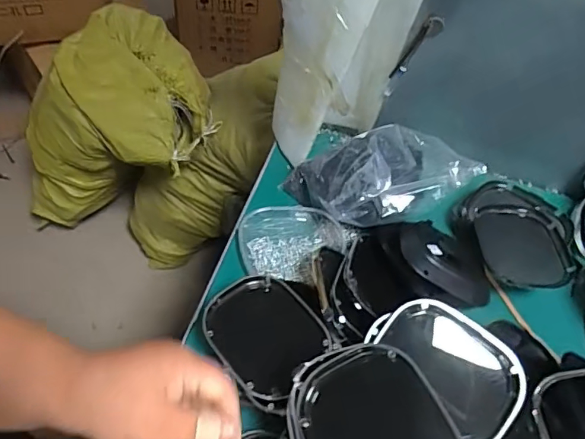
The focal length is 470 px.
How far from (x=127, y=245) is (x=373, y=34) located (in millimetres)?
1184

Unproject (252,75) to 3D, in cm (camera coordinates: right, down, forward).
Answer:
(-9.9, -35.6, 113.5)

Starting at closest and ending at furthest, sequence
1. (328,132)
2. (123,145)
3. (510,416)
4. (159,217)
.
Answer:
(510,416) → (328,132) → (123,145) → (159,217)

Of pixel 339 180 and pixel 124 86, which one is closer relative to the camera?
pixel 339 180

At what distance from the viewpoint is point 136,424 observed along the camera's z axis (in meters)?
0.303

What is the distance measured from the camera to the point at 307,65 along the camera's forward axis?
681mm

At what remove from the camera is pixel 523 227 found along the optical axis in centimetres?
69.8

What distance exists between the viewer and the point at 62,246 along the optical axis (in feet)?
5.282

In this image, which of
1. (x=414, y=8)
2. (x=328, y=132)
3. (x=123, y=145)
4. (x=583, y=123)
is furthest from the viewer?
(x=123, y=145)

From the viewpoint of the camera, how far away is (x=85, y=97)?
3.704 feet

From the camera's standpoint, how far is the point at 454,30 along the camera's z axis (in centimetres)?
62.1

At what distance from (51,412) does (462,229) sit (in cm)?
57.8

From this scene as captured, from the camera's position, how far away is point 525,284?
642mm

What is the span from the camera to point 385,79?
0.701 m

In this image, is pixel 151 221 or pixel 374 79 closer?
pixel 374 79

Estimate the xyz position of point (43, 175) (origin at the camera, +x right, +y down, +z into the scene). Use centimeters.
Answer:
(-73.3, -12.9, 132.2)

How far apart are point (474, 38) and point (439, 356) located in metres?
0.404

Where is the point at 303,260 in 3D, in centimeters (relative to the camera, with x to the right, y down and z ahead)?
(1.4, 5.7, 67.5)

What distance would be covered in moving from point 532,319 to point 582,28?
0.380 metres

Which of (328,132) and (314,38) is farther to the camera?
(328,132)

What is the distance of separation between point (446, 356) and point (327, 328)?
0.129 meters

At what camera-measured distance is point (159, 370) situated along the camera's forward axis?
1.073 ft

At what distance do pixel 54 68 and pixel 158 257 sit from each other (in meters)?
0.636
